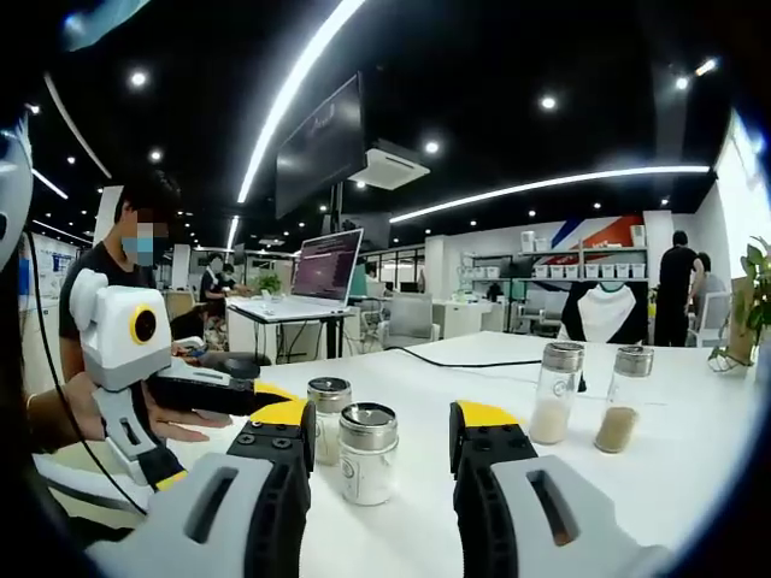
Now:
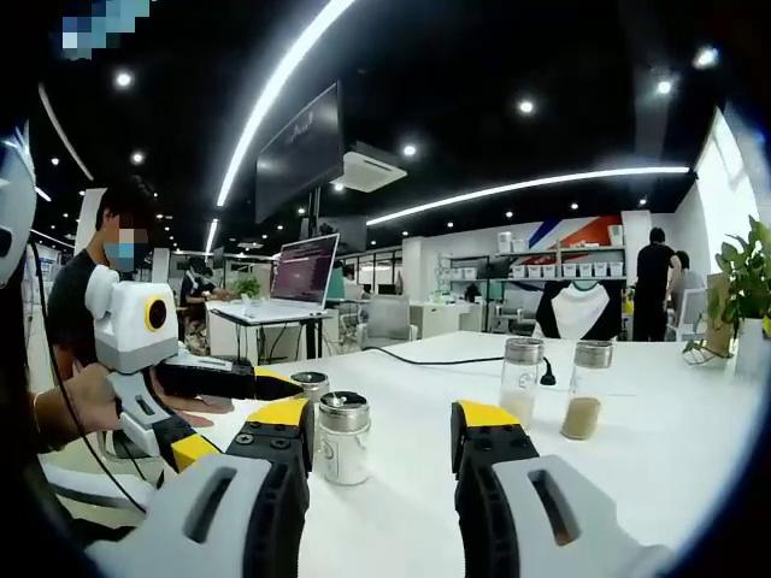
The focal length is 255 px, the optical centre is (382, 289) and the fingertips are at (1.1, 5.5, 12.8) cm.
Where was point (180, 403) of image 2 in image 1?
[174, 416]
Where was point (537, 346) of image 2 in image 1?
[578, 352]
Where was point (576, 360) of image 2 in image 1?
[616, 367]
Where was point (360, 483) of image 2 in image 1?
[382, 503]
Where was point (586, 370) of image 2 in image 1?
[625, 378]
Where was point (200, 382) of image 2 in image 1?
[195, 396]
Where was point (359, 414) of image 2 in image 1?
[386, 432]
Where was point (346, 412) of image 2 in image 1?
[371, 429]
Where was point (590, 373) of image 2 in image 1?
[630, 382]
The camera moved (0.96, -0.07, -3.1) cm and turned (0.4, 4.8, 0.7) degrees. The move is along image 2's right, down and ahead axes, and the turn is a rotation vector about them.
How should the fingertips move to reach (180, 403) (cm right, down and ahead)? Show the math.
Same point in image 1: (174, 416)
Lens distortion: too large to triangulate
Depth by eye ≈ 16.3 cm
Right of the camera ≈ -18.9 cm
Down from the camera ≈ 10.7 cm
Offset = (right, down, depth) - fingertips = (-18.9, 10.7, 16.3) - (1.1, 5.5, 12.8) = (-20.0, 5.2, 3.5) cm
Between the fingers? no
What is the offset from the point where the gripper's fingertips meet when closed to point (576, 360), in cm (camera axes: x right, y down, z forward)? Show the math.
Same point in image 1: (616, 367)
Lens distortion: too large to triangulate
Depth by eye ≈ 23.8 cm
Right of the camera ≈ 24.0 cm
Down from the camera ≈ 8.9 cm
Offset = (right, down, depth) - fingertips = (24.0, 8.9, 23.8) - (1.1, 5.5, 12.8) = (22.9, 3.4, 11.0) cm
Between the fingers? no
